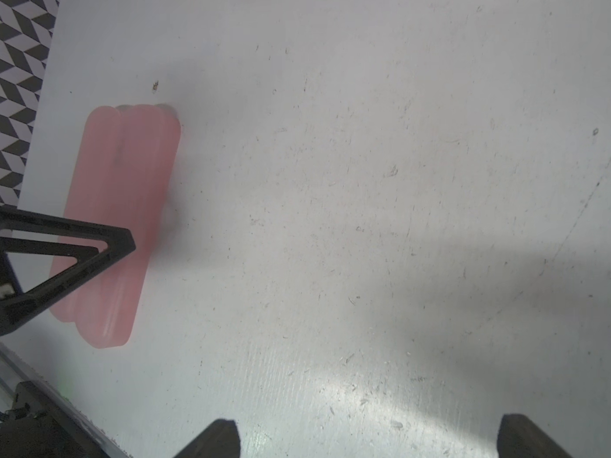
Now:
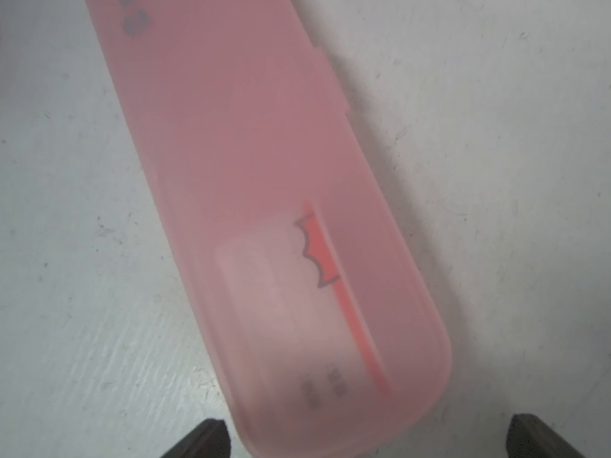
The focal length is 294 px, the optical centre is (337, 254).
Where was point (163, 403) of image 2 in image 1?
[284, 301]
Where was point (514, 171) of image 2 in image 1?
[484, 90]
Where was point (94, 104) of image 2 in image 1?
[226, 146]
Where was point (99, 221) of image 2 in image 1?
[237, 208]
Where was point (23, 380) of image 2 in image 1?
[214, 304]
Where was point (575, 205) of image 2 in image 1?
[535, 97]
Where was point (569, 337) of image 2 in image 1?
[545, 190]
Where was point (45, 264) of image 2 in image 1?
[215, 240]
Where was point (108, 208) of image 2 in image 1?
[241, 200]
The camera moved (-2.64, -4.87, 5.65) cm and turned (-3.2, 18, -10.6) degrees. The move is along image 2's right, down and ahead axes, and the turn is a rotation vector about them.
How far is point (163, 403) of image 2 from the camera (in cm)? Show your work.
Same point in image 1: (284, 301)
Lens distortion: small, but non-square pixels can throw off triangulation
Depth ≈ 11.5 cm
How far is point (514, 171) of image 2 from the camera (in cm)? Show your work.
Same point in image 1: (484, 90)
Lens distortion: small, but non-square pixels can throw off triangulation
Depth ≈ 11.0 cm
